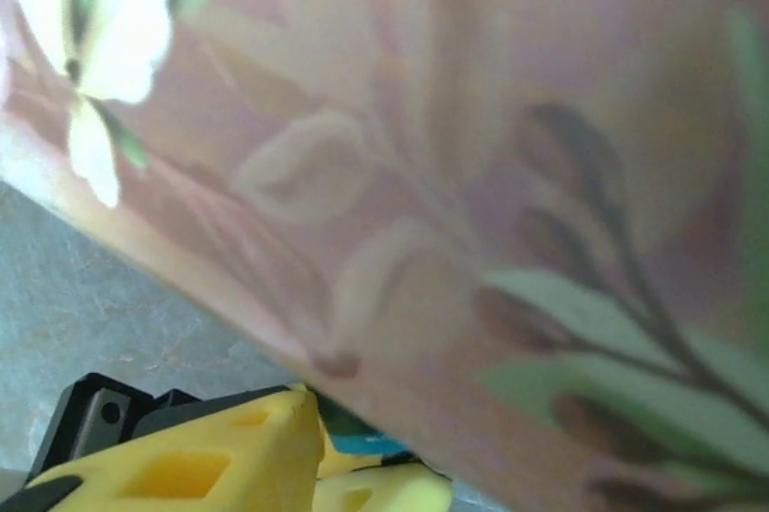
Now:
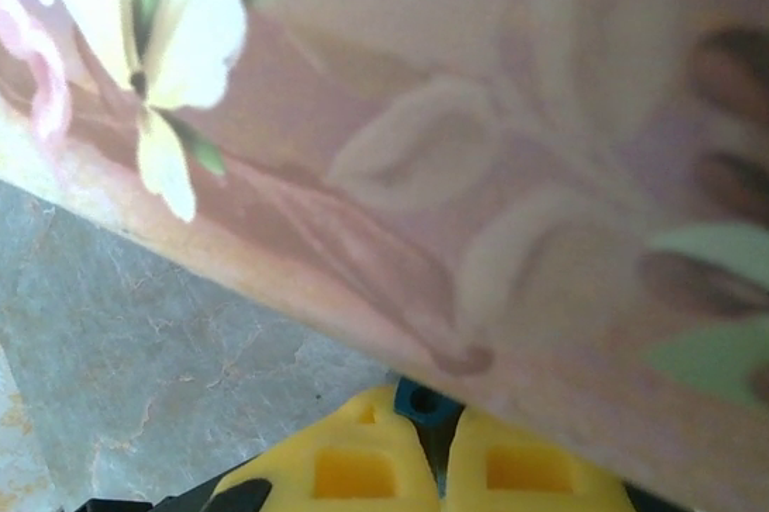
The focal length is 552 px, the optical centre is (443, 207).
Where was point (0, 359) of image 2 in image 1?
out of view
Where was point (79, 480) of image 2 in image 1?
[16, 442]
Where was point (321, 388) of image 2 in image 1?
[250, 385]
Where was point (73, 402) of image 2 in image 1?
[16, 367]
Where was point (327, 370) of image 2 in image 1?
[256, 369]
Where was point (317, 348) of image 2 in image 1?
[249, 347]
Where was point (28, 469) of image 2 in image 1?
out of view
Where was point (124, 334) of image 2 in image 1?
[70, 308]
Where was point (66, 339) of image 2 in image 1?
[13, 306]
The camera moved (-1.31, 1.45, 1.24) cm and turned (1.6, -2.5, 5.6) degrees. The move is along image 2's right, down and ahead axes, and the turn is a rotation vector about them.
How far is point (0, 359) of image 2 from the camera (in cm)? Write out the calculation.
In image 1: out of view, so can't triangulate
Depth ~ 50.4 cm
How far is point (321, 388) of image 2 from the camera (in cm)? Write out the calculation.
In image 1: (250, 385)
Lens distortion: small
Without the rotation = (250, 385) rotated by (-1.6, 2.5, -5.6) degrees = (294, 416)
Disparity in y = 416 - 388 = 28 px
Pixels from centre = 416 - 207 = 209 px
Depth = (focal length * move down - pixels from centre * move ahead) / disparity = (552 * 1.45 - 209 * 1.24) / 28 = (800.4 - 259.16) / 28 = 541.24 / 28 = 19.3 cm
